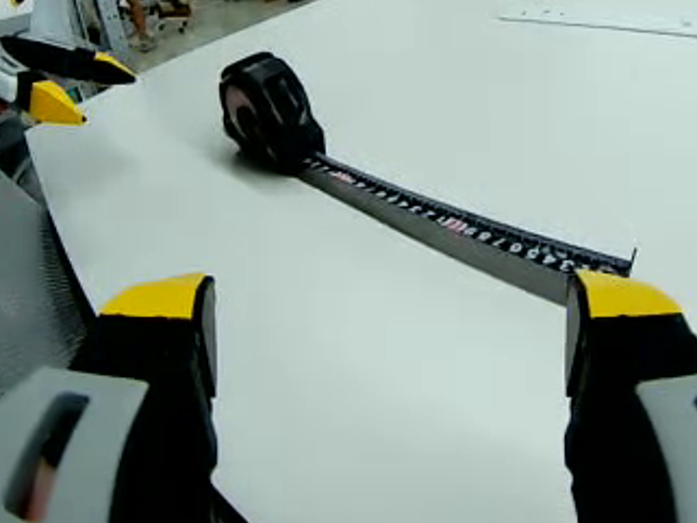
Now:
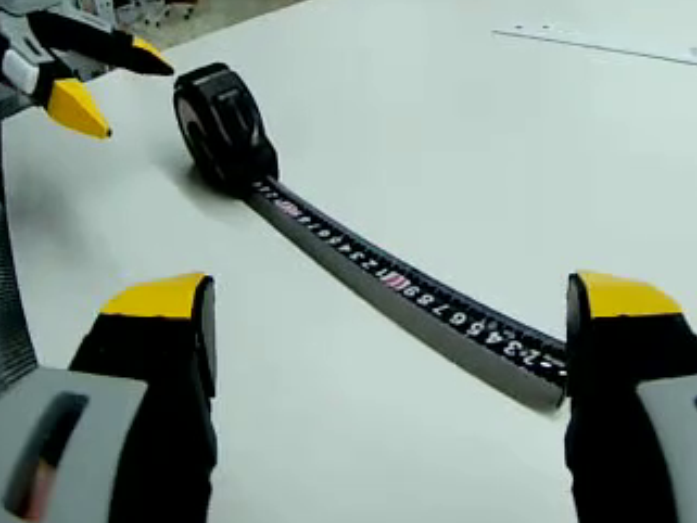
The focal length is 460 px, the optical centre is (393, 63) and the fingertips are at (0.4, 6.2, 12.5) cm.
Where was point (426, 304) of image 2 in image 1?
[488, 245]
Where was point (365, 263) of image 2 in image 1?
[425, 216]
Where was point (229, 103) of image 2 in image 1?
[279, 85]
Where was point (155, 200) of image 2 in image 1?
[205, 184]
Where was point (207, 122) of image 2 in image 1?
[259, 105]
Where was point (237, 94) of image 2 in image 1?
[286, 77]
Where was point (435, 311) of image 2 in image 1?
[495, 260]
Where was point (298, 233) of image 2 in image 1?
[358, 198]
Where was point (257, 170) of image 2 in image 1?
[306, 147]
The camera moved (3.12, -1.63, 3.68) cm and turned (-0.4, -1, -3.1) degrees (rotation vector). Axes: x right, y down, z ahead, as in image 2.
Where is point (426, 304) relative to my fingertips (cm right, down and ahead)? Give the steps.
In image 1: (488, 245)
Lens distortion: too large to triangulate
Depth ≈ 19.0 cm
Right of the camera ≈ 1.5 cm
Down from the camera ≈ 11.1 cm
Offset = (right, down, depth) - fingertips = (1.5, 11.1, 19.0) - (0.4, 6.2, 12.5) = (1.1, 4.9, 6.5) cm
Is that point where the fingertips would close? no
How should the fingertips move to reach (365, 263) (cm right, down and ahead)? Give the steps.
In image 1: (425, 216)
Lens distortion: significant, but it mostly cancels in the depth
Without the rotation = (425, 216) rotated by (0.4, 1, 3.1) degrees = (425, 214)
Parallax in x = 425 - 365 = 60 px
Pixels from centre = 425 - 393 = 32 px
Depth = (focal length · move right - pixels from centre · move ahead) / parallax = (460 · 3.12 - 32 · 3.68) / 60 = (1435.2 - 117.76) / 60 = 1317.44 / 60 = 22.0 cm
Right of the camera ≈ -1.4 cm
Down from the camera ≈ 10.3 cm
Offset = (right, down, depth) - fingertips = (-1.4, 10.3, 22.0) - (0.4, 6.2, 12.5) = (-1.8, 4.1, 9.5) cm
Is that point where the fingertips would close? no
